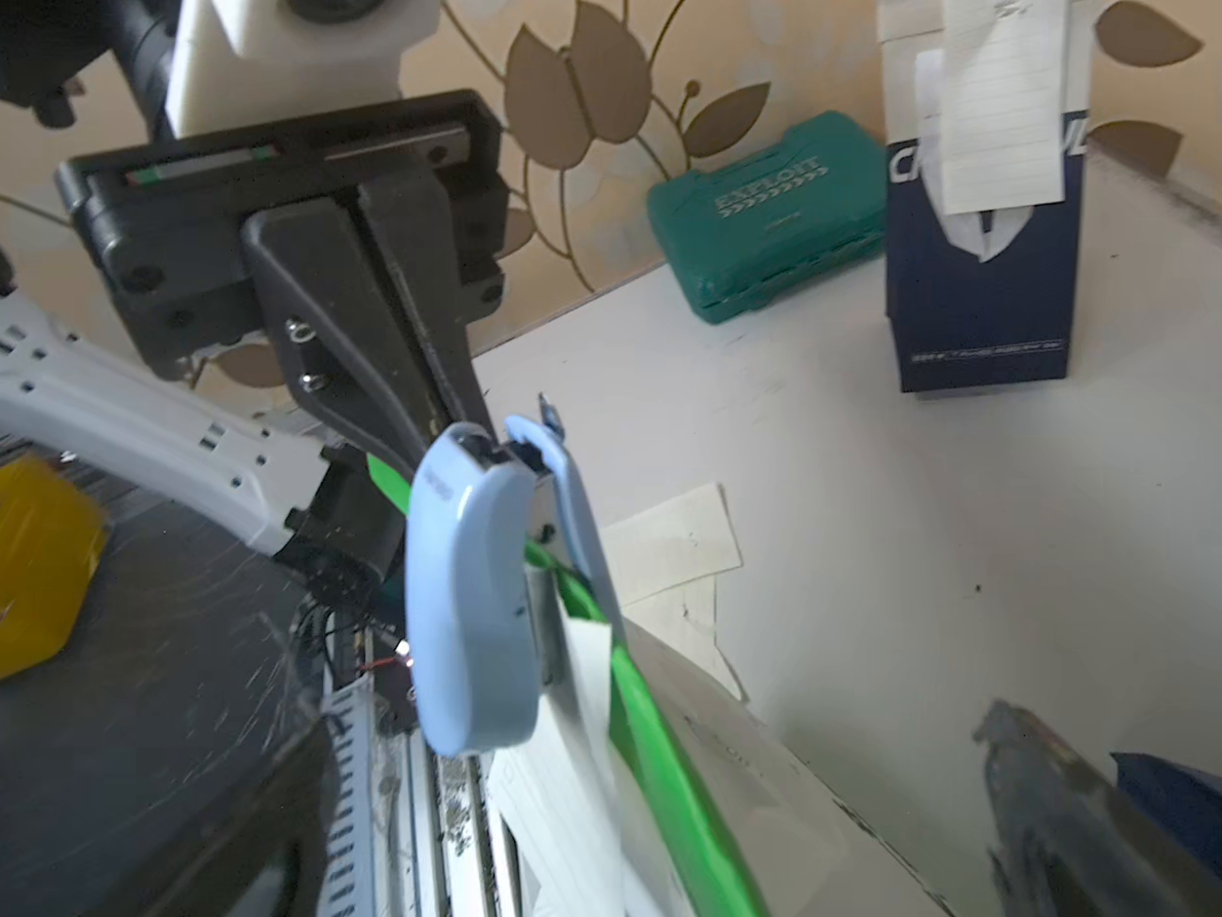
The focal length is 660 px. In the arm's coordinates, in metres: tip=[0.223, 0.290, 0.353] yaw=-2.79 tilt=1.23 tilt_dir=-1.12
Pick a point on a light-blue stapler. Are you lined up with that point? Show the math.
Light-blue stapler: at (470, 602)
Where the gripper would land if lowered straight down: (665, 770)
Offset right in the picture: about -0.035 m
Offset up in the picture: about 0.027 m
Picture right, in the arm's axes = (cos(yaw), sin(yaw)) = (cos(-2.79), sin(-2.79)) = (-0.939, -0.344)
Picture up, in the arm's axes = (-sin(yaw), cos(yaw)) = (0.344, -0.939)
Move = offset right * picture right + offset up * picture up = -0.035 * (-0.939, -0.344) + 0.027 * (0.344, -0.939) = (0.042, -0.013) m
New position = tip + move = (0.223, 0.290) + (0.042, -0.013) = (0.265, 0.277) m
Length of the move = sqrt(0.042^2 + (-0.013)^2) = 0.044 m
Lined up (within 0.02 m)? 0.044 >= 0.02, so no
